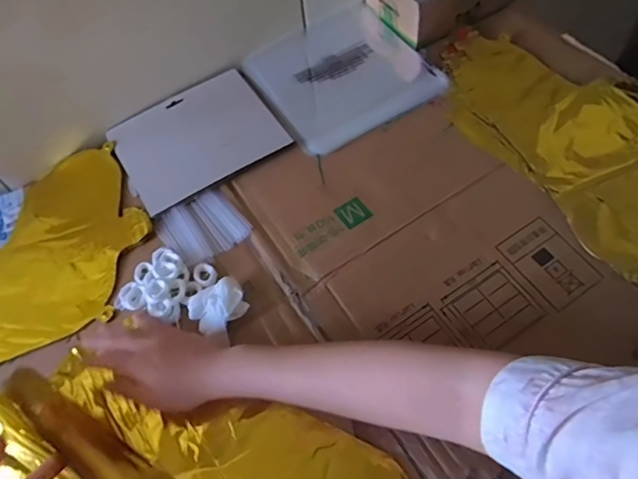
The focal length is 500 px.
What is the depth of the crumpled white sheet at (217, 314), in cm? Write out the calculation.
Edge pixels: (190, 319), (239, 285)
True size ≈ 6.1 cm
Apparent size = sqrt((239 - 190)^2 + (319 - 285)^2) = 60 px
Distance from the camera = focal length * true size / apparent size = 500 * 6.1 / 60 = 50.8 cm
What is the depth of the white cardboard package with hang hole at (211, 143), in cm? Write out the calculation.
Edge pixels: (127, 175), (264, 102)
True size ≈ 19.7 cm
Apparent size = sqrt((264 - 127)^2 + (175 - 102)^2) = 155 px
Distance from the camera = focal length * true size / apparent size = 500 * 19.7 / 155 = 63.5 cm
